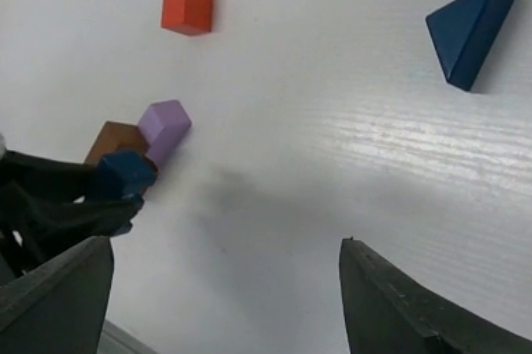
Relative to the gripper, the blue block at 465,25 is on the right.
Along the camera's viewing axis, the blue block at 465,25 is 0.28 meters out.
